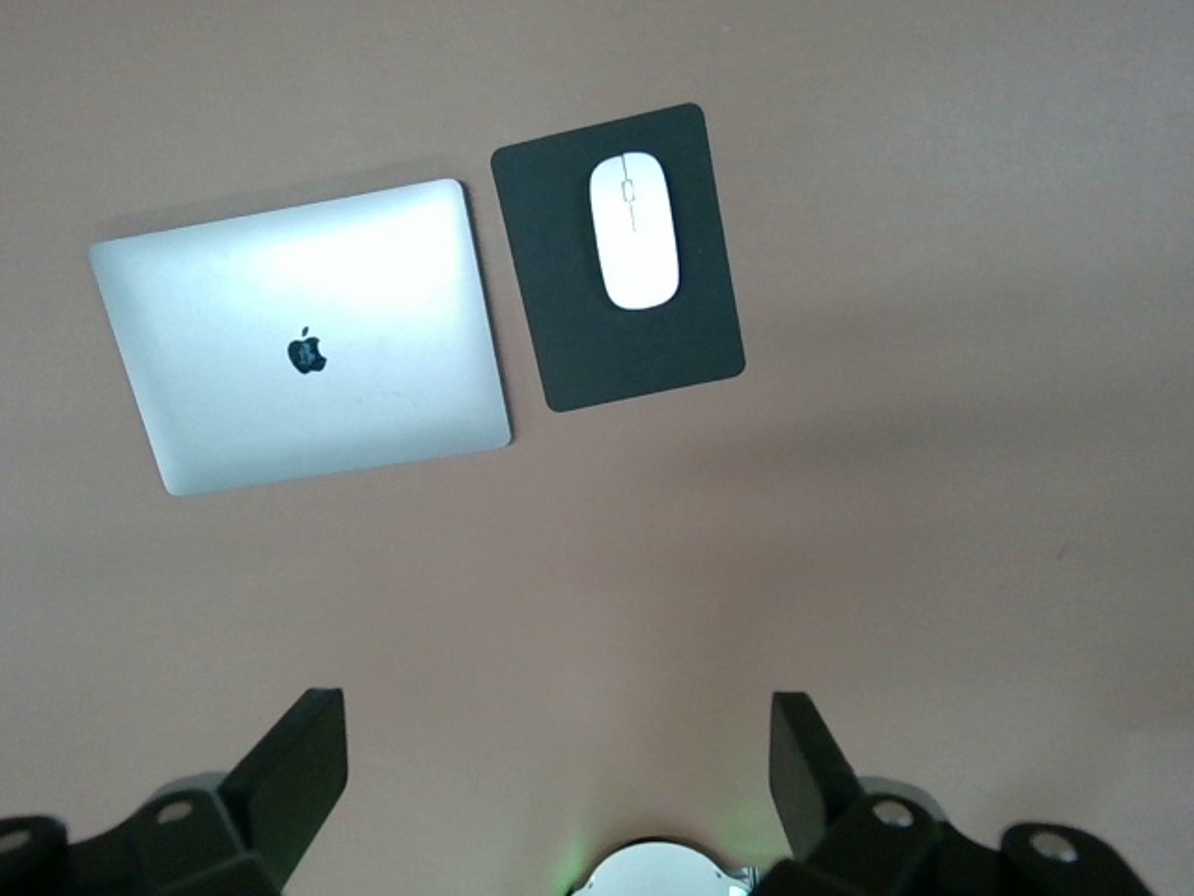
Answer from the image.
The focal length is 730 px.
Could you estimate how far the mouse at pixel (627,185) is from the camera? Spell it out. fifty-three centimetres
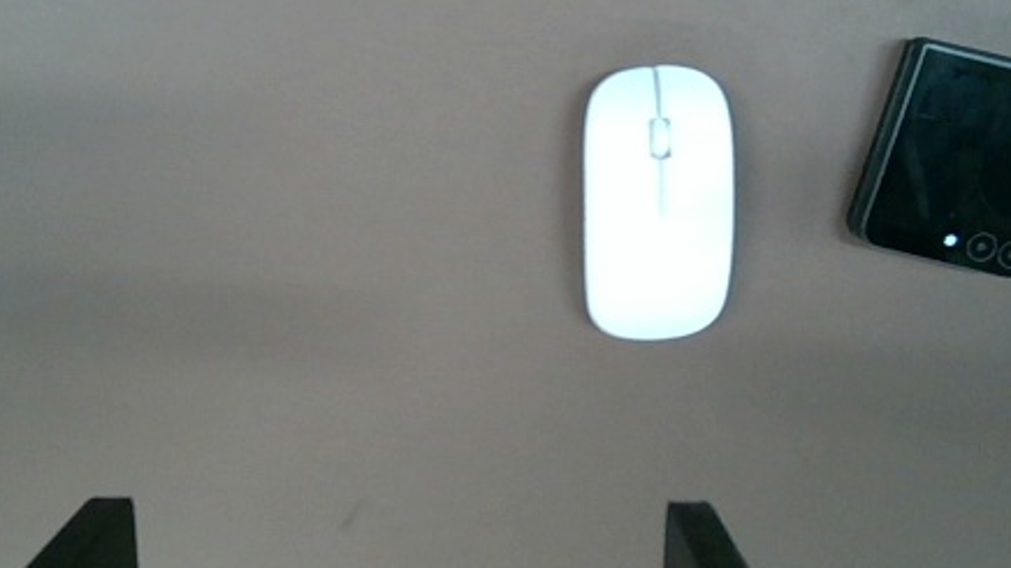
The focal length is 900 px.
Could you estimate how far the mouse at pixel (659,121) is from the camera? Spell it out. thirty-four centimetres
